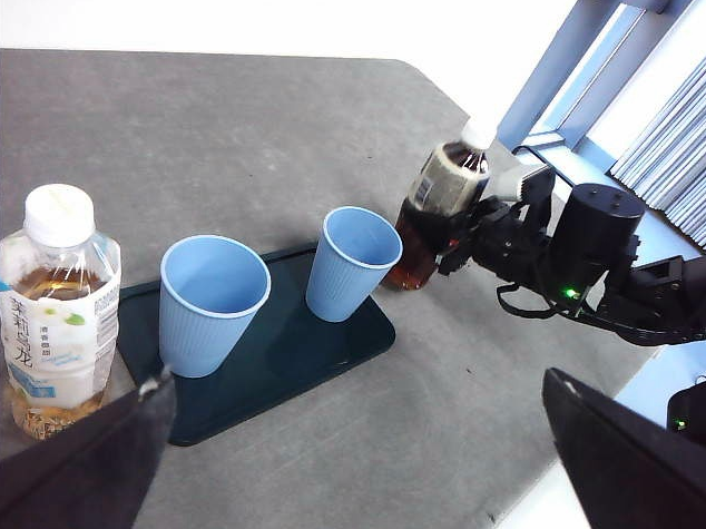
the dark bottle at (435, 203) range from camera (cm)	51.0
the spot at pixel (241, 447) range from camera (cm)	42.2
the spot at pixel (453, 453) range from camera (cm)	49.3
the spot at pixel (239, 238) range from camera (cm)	58.6
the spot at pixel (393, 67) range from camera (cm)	108.3
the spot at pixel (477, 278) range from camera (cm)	69.5
